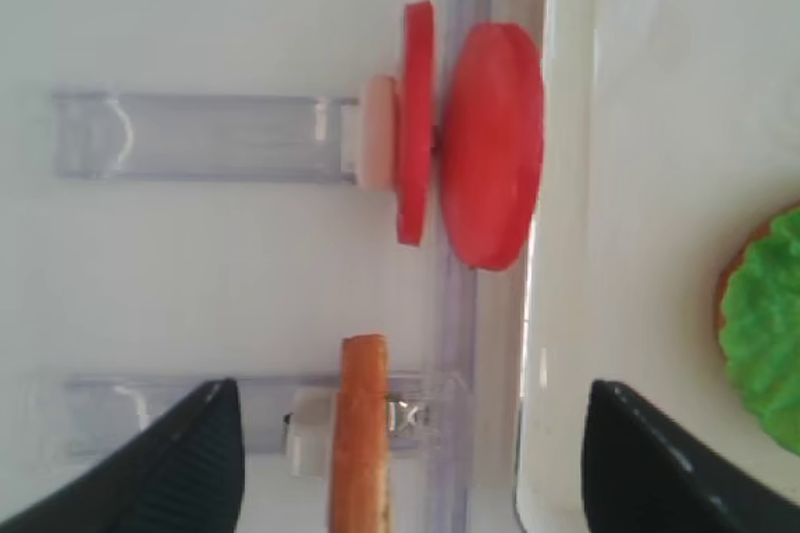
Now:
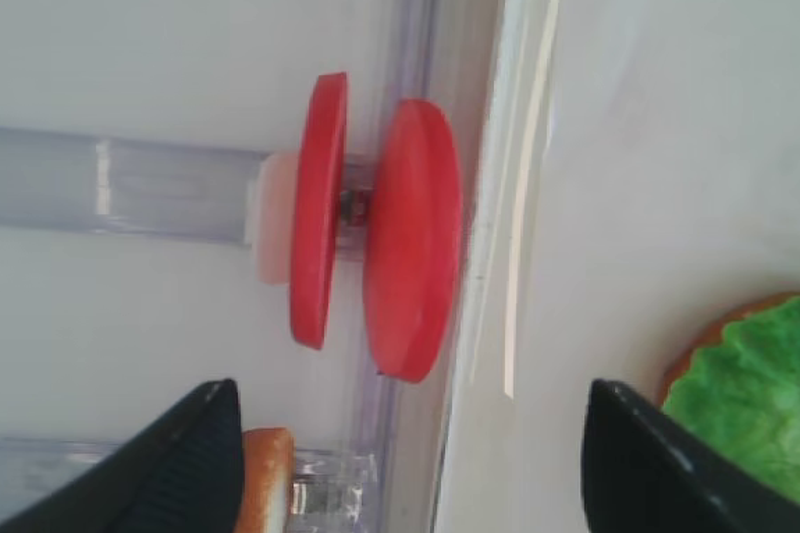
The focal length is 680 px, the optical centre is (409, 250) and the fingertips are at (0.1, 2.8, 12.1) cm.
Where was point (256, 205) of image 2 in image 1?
[356, 128]
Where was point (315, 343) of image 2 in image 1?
[415, 240]
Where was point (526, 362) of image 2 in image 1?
[592, 269]
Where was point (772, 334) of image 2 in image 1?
out of view
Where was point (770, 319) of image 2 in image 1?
out of view
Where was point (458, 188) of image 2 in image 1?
[542, 89]
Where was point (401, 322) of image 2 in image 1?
[491, 213]
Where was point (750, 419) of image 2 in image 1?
out of view
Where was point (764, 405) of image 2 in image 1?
out of view
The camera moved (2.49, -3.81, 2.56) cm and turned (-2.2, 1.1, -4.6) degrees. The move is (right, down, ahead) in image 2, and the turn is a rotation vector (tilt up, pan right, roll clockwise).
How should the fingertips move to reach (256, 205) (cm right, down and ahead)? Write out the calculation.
In image 1: (356, 128)
Lens distortion: small
Without the rotation = (356, 128) rotated by (2.2, -1.1, 4.6) degrees = (354, 96)
Disparity in y = 96 - 205 = -109 px
Pixels from centre = 96 - 250 = -154 px
Depth = (focal length · move down - pixels from centre · move ahead) / disparity = (680 · (-3.81) - (-154) · 2.56) / (-109) = (-2590.8 - (-394.24)) / (-109) = -2196.56 / (-109) = 20.2 cm
Right of the camera = (x - centre x) · depth / focal length = (256 - 409) · 20.2 / 680 = -4.5 cm
Down from the camera = (y - centre y) · depth / focal length = (205 - 250) · 20.2 / 680 = -1.3 cm
Offset = (right, down, depth) - fingertips = (-4.5, -1.3, 20.2) - (0.1, 2.8, 12.1) = (-4.6, -4.1, 8.1) cm
Between the fingers? no
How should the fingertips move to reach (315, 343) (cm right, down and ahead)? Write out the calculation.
In image 1: (415, 240)
Lens distortion: small
Without the rotation = (415, 240) rotated by (2.2, -1.1, 4.6) degrees = (404, 214)
Disparity in y = 214 - 343 = -129 px
Pixels from centre = 214 - 250 = -36 px
Depth = (focal length · move down - pixels from centre · move ahead) / disparity = (680 · (-3.81) - (-36) · 2.56) / (-129) = (-2590.8 - (-92.16)) / (-129) = -2498.64 / (-129) = 19.4 cm
Right of the camera = (x - centre x) · depth / focal length = (315 - 409) · 19.4 / 680 = -2.7 cm
Down from the camera = (y - centre y) · depth / focal length = (343 - 250) · 19.4 / 680 = 2.7 cm
Offset = (right, down, depth) - fingertips = (-2.7, 2.7, 19.4) - (0.1, 2.8, 12.1) = (-2.8, -0.1, 7.3) cm
Between the fingers? no
